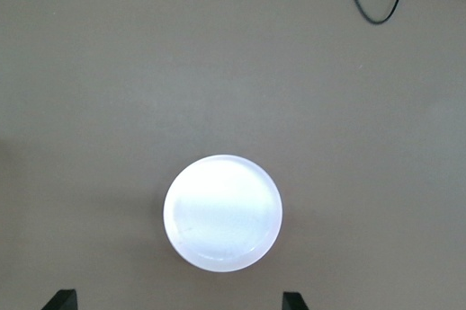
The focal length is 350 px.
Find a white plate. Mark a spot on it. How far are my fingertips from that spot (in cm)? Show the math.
Where the fingertips would meet: pixel (183, 300), depth ~ 16.4 cm
White plate: pixel (223, 204), depth ~ 55.5 cm
Forward = object depth - fingertip depth = 55.5 - 16.4 = 39.1 cm
Right of the fingertips ~ 3.8 cm
Down from the fingertips ~ -1.1 cm
Total distance = sqrt(forward**2 + right**2 + down**2) = sqrt(39.1**2 + 3.8**2 + (-1.1)**2) = 39.3 cm
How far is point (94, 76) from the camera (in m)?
0.54
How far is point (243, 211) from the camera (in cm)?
55.6
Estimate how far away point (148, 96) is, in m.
0.55
